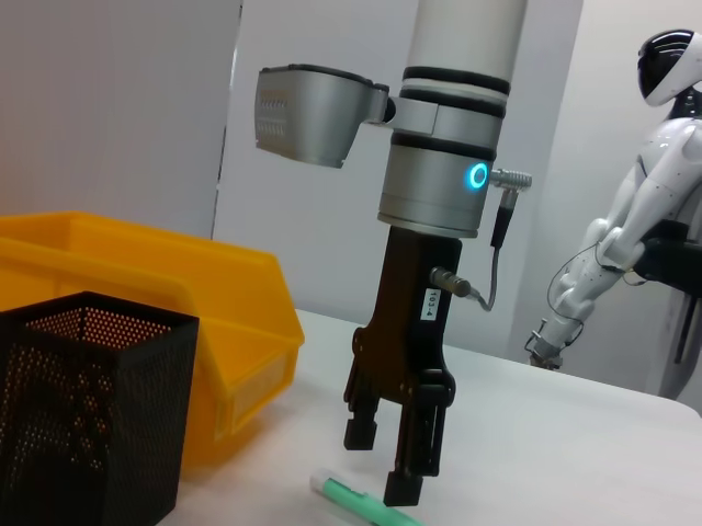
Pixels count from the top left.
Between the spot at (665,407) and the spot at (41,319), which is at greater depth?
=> the spot at (665,407)
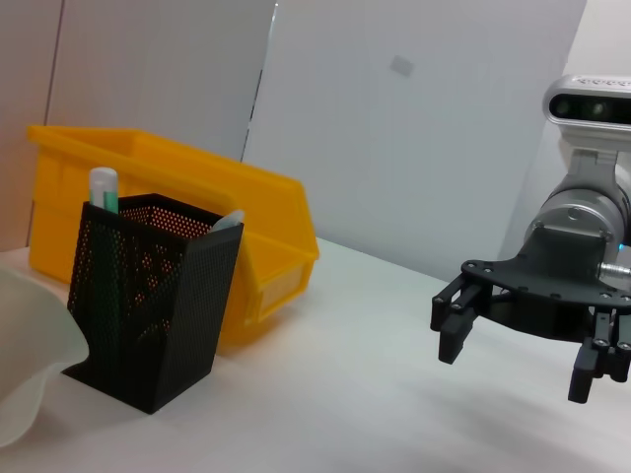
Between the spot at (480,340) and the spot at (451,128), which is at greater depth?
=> the spot at (451,128)
